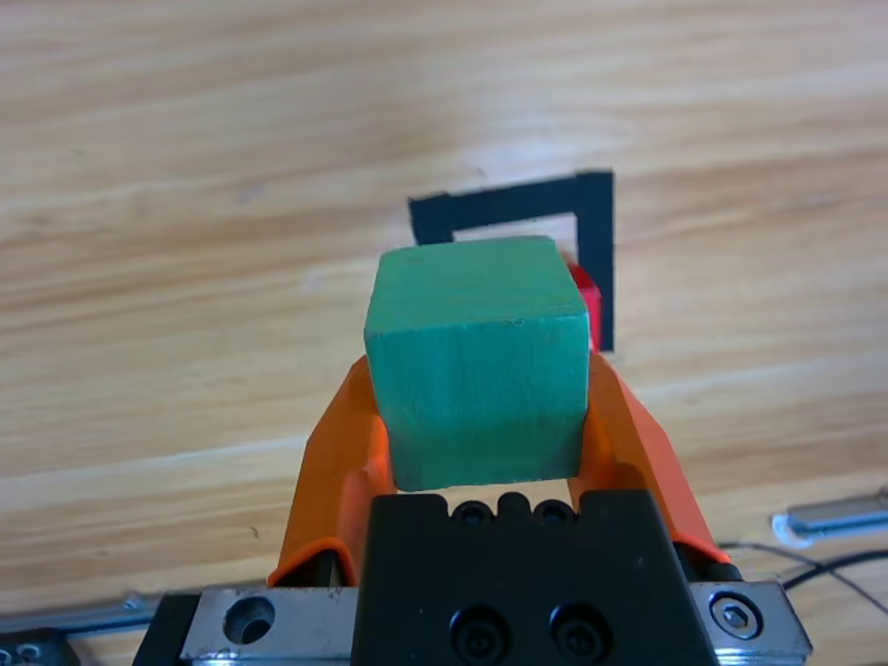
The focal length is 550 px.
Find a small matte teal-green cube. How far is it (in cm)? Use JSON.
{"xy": [476, 332], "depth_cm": 10.3}
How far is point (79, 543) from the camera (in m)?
0.357
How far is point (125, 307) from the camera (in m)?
0.288
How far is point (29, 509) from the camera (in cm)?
34.4
